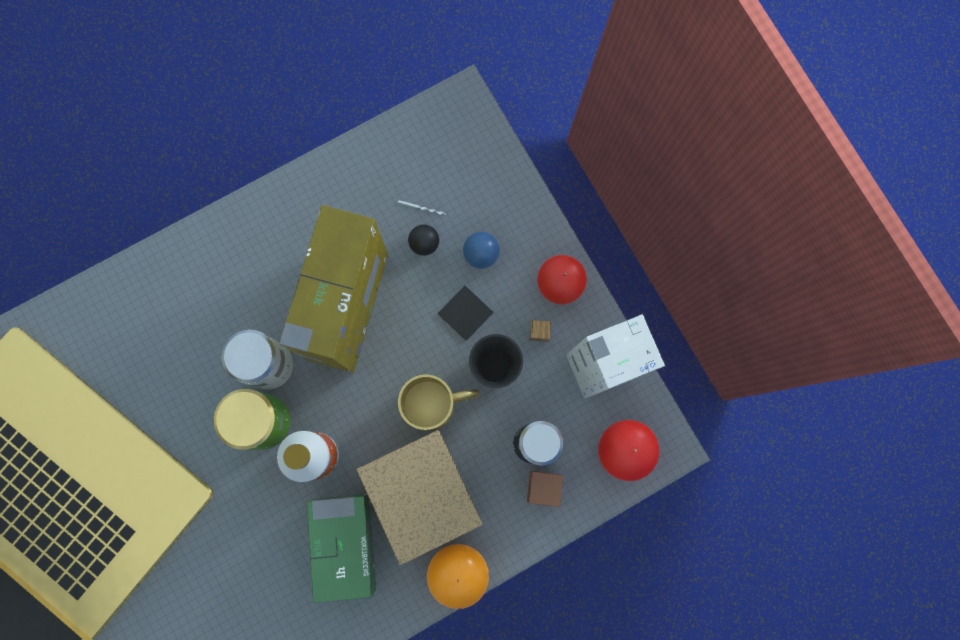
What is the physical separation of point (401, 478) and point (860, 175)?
0.650 m

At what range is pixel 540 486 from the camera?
3.743ft

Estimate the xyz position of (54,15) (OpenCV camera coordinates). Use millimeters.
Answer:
(-961, -688, 1991)

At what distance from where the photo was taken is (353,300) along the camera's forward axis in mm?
1035

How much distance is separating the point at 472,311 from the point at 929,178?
131.5cm

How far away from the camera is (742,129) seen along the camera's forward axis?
118.9 cm

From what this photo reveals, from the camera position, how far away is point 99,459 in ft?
3.812

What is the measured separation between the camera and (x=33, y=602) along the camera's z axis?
1.119m

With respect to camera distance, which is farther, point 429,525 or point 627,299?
point 627,299

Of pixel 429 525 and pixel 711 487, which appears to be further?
pixel 711 487

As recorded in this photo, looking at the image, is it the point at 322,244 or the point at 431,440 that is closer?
the point at 322,244

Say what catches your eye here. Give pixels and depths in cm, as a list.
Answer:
- box (419, 497): 109.3 cm
- cup (496, 361): 120.0 cm

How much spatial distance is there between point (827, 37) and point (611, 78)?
0.787 m

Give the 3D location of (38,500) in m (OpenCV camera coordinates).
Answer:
(-0.577, 0.236, 1.152)

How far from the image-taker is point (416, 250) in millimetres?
1193

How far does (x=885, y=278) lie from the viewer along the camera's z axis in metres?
1.053

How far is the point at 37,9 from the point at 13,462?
4.196ft

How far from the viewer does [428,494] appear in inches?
43.04
